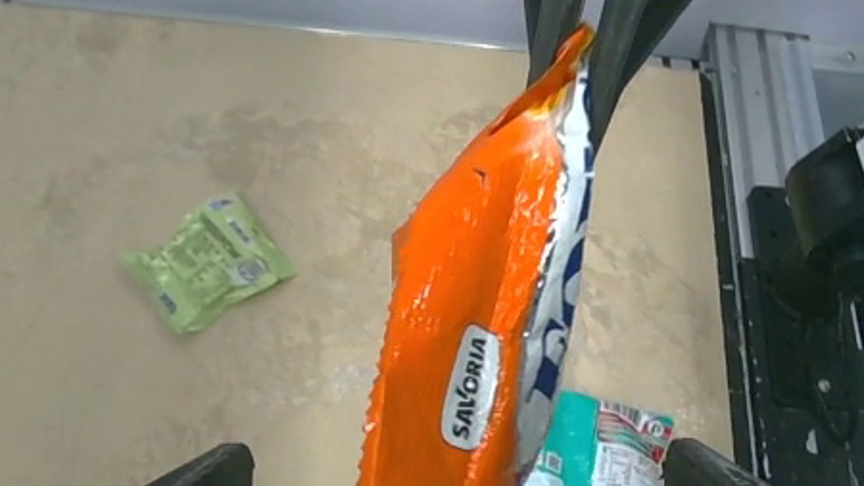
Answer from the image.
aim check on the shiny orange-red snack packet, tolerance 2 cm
nope

